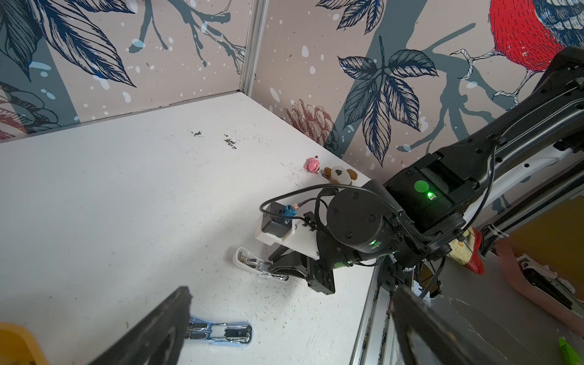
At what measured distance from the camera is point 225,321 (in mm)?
307

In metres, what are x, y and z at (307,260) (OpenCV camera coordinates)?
(0.023, 0.110, 0.293)

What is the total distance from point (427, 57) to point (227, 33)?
24.79 inches

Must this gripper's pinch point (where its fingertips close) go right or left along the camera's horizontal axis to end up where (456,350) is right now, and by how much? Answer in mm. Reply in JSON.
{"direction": "right", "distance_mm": 50}

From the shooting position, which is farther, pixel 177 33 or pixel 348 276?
pixel 177 33

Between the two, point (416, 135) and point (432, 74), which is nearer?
point (432, 74)

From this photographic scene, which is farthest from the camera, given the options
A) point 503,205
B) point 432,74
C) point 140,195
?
point 503,205

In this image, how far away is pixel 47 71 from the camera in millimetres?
417

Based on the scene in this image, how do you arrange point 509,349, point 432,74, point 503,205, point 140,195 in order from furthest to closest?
1. point 503,205
2. point 432,74
3. point 509,349
4. point 140,195

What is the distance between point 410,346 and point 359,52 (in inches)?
27.62

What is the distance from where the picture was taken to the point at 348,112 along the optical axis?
0.72 m

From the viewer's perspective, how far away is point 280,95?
84.3 centimetres

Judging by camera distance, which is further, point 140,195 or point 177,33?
point 177,33

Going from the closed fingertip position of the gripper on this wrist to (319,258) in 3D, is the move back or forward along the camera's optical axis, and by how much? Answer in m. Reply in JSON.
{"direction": "forward", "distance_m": 0.189}

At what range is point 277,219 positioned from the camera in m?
0.25

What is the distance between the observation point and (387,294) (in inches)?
16.94

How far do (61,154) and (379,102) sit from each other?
0.80 meters

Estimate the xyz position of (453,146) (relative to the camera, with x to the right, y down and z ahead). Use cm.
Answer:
(20.0, -3.6, 25.2)

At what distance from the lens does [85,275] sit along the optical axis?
29.0 centimetres

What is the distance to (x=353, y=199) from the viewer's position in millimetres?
216

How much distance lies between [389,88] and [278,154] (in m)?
0.39

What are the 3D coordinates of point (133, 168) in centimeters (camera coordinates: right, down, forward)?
(-33.3, -1.8, 43.6)

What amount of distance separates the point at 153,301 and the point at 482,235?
87.6cm

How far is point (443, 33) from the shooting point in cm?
51.0

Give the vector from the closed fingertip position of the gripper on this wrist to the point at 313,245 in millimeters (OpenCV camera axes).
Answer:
(33, 37, 190)

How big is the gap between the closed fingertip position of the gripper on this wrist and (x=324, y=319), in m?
0.32

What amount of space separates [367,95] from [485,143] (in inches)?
18.69
